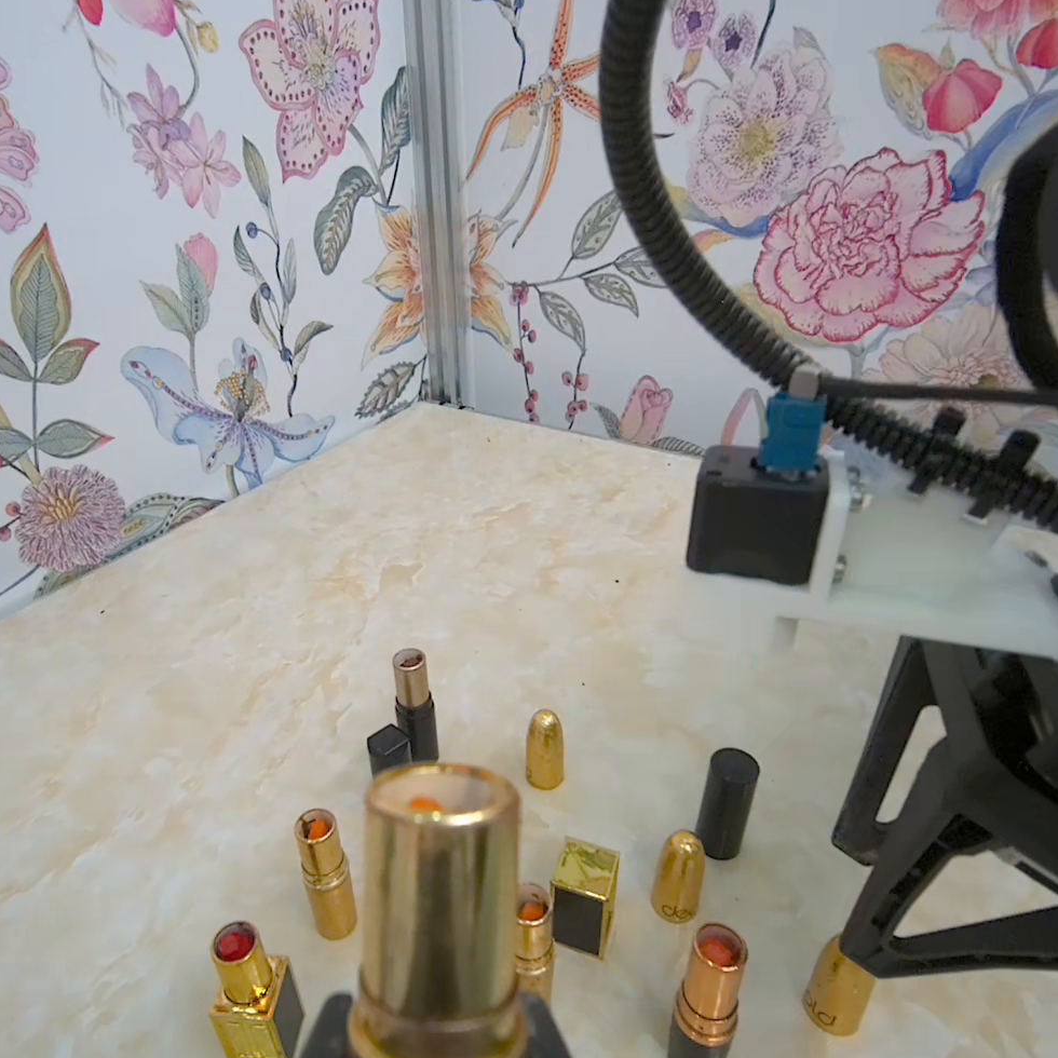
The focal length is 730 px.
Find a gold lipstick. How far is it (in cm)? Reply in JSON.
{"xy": [436, 1023], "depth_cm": 7.3}
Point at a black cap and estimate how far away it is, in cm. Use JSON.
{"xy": [731, 771], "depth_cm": 31.5}
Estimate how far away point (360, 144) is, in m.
0.715
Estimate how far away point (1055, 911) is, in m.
0.177
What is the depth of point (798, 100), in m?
0.568
